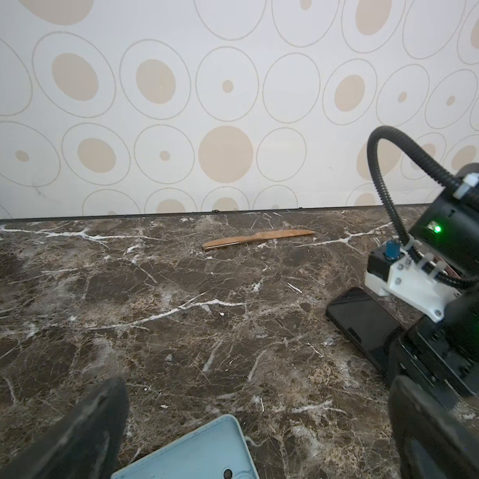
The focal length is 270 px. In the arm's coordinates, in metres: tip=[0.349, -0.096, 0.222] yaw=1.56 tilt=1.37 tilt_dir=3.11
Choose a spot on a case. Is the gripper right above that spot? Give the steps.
Case: at (197, 452)
Where the gripper would land: below the image
Offset right in the image ≈ -0.034 m
Offset up in the image ≈ 0.041 m
Image right, in the arm's axes = (cos(yaw), sin(yaw)) = (cos(1.56), sin(1.56)) = (0.011, 1.000)
Image up, in the arm's axes = (-sin(yaw), cos(yaw)) = (-1.000, 0.011)
Move = offset right × image right + offset up × image up = -0.034 × (0.011, 1.000) + 0.041 × (-1.000, 0.011) = (-0.041, -0.034) m
New position = tip + move = (0.349, -0.096) + (-0.041, -0.034) = (0.308, -0.130) m
Distance to move = √((-0.041)² + (-0.034)²) = 0.053 m
Lined up (within 0.02 m)? 0.053 ≥ 0.02, so no
